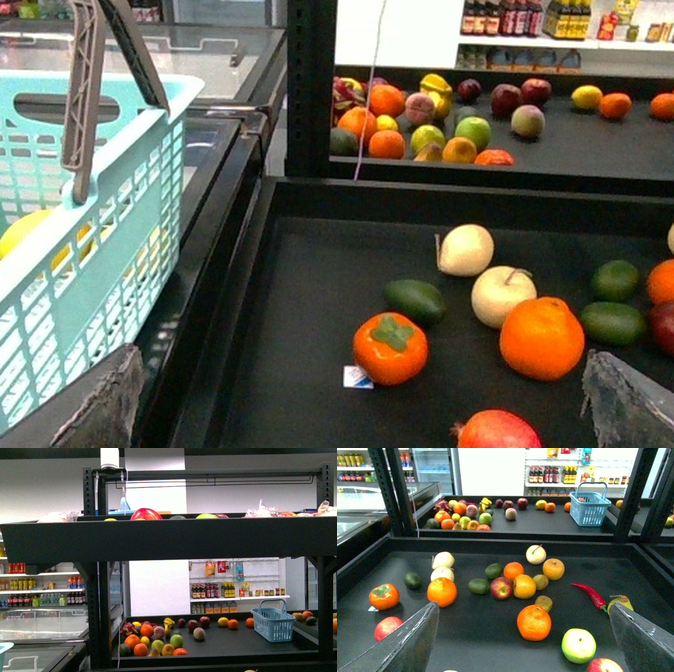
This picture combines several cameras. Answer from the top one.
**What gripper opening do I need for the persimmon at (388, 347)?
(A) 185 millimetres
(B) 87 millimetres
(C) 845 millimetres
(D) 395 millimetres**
(B)

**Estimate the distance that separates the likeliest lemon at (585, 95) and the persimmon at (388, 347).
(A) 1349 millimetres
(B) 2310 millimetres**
(A)

